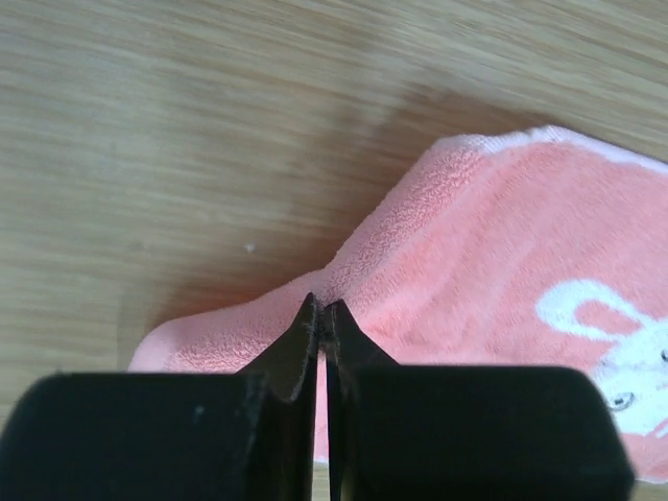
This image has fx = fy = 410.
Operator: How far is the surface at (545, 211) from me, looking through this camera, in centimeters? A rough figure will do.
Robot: About 18 centimeters
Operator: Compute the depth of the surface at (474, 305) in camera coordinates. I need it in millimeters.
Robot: About 203 millimeters
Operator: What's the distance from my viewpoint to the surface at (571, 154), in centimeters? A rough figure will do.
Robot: About 17 centimeters
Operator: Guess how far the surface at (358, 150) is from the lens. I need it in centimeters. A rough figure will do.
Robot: About 16 centimeters
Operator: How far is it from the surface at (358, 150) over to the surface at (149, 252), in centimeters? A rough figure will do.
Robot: About 10 centimeters
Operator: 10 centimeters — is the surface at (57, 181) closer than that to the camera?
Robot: No
